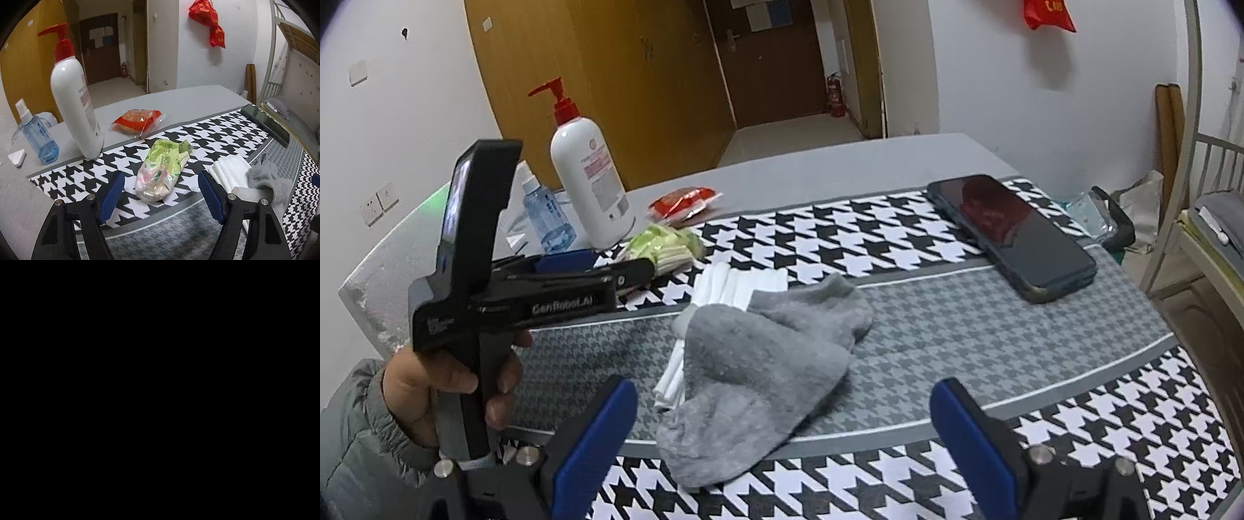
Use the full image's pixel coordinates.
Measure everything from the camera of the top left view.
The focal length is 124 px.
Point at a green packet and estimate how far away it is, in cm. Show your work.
Position in the image: (163, 170)
Edges: (144, 159), (178, 178)
Apparent size = √((178 − 144)² + (178 − 159)²) = 39 px
Actual size ≈ 4.2 cm
Depth = focal length × actual size ÷ apparent size = 124 × 4.2 ÷ 39 = 13.4 cm
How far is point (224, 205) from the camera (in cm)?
6.4
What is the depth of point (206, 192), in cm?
8.9
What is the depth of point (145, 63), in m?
2.196
